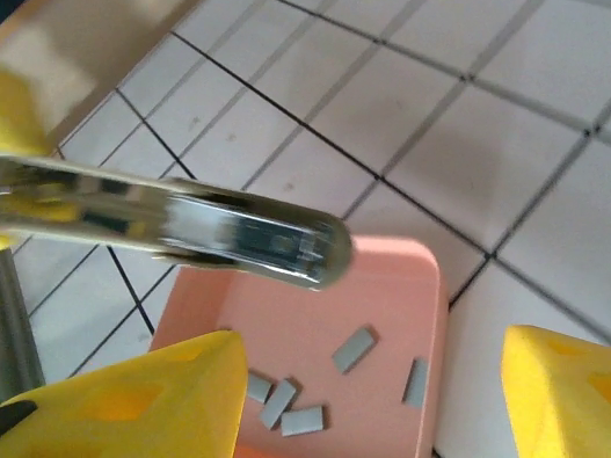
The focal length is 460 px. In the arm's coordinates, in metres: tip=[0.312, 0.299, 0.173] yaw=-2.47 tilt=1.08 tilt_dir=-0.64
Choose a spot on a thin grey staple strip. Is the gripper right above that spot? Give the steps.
Thin grey staple strip: at (298, 422)
Spot straight below the gripper: (523, 420)
Offset right in the image: about -0.124 m
Offset up in the image: about 0.004 m
Image right, in the arm's axes = (cos(yaw), sin(yaw)) = (cos(-2.47), sin(-2.47)) = (-0.783, -0.622)
Image up, in the arm's axes = (-sin(yaw), cos(yaw)) = (0.622, -0.783)
Move = offset right * image right + offset up * image up = -0.124 * (-0.783, -0.622) + 0.004 * (0.622, -0.783) = (0.100, 0.074) m
New position = tip + move = (0.312, 0.299) + (0.100, 0.074) = (0.412, 0.373) m
Distance to move = sqrt(0.100^2 + 0.074^2) = 0.124 m
Lined up (within 0.02 m)? 0.124 >= 0.02, so no
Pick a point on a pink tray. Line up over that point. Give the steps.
Pink tray: at (393, 292)
Spot straight below the gripper: (523, 420)
Offset right in the image: about -0.063 m
Offset up in the image: about 0.073 m
Image right, in the arm's axes = (cos(yaw), sin(yaw)) = (cos(-2.47), sin(-2.47)) = (-0.783, -0.622)
Image up, in the arm's axes = (-sin(yaw), cos(yaw)) = (0.622, -0.783)
Move = offset right * image right + offset up * image up = -0.063 * (-0.783, -0.622) + 0.073 * (0.622, -0.783) = (0.095, -0.018) m
New position = tip + move = (0.312, 0.299) + (0.095, -0.018) = (0.407, 0.281) m
Distance to move = sqrt(0.095^2 + (-0.018)^2) = 0.097 m
Lined up before the move (within 0.02 m)? 0.097 >= 0.02, so no
